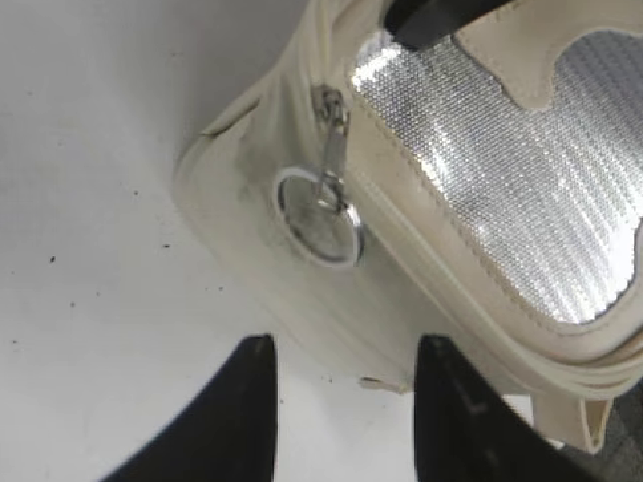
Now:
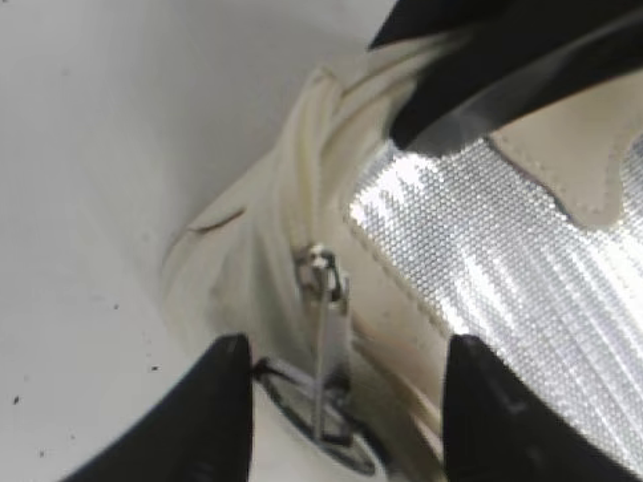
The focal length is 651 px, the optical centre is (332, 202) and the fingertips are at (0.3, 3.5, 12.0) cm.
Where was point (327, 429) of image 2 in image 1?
[323, 202]
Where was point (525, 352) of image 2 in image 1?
[477, 193]
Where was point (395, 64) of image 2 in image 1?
out of view
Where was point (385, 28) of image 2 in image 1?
out of view
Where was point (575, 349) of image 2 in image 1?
[513, 195]
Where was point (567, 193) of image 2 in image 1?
[511, 82]
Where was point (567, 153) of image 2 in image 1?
[512, 52]
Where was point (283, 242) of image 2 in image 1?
[305, 81]
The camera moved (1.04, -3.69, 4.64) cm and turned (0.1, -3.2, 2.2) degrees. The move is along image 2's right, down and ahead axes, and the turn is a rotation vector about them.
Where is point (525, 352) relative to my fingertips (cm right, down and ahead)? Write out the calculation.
In image 1: (477, 193)
Lens distortion: small
With the camera's turn undone = (477, 193) rotated by (-0.1, 3.2, -2.2) degrees = (515, 188)
Disparity in y = 188 - 352 = -164 px
Pixels from centre = 188 - 202 = -14 px
Depth = (focal length * move down - pixels from centre * move ahead) / disparity = (651 * (-3.69) - (-14) * 4.64) / (-164) = (-2402.19 - (-64.96)) / (-164) = -2337.23 / (-164) = 14.3 cm
Right of the camera = (x - centre x) * depth / focal length = (525 - 332) * 14.3 / 651 = 4.2 cm
Down from the camera = (y - centre y) * depth / focal length = (352 - 202) * 14.3 / 651 = 3.3 cm
From the fingertips = (right, down, depth) - fingertips = (4.2, 3.3, 14.3) - (0.3, 3.5, 12.0) = (3.9, -0.2, 2.3) cm
Would the fingertips close on that exact spot? no
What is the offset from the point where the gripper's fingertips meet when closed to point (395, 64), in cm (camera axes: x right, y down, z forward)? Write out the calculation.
In image 1: out of view, so can't triangulate
Depth ≈ 12.8 cm
Right of the camera = (x - centre x) * depth / focal length = (395 - 332) * 12.8 / 651 = 1.2 cm
Down from the camera = (y - centre y) * depth / focal length = (64 - 202) * 12.8 / 651 = -2.7 cm
From the fingertips = (right, down, depth) - fingertips = (1.2, -2.7, 12.8) - (0.3, 3.5, 12.0) = (0.9, -6.2, 0.8) cm
Would the fingertips close on that exact spot? no
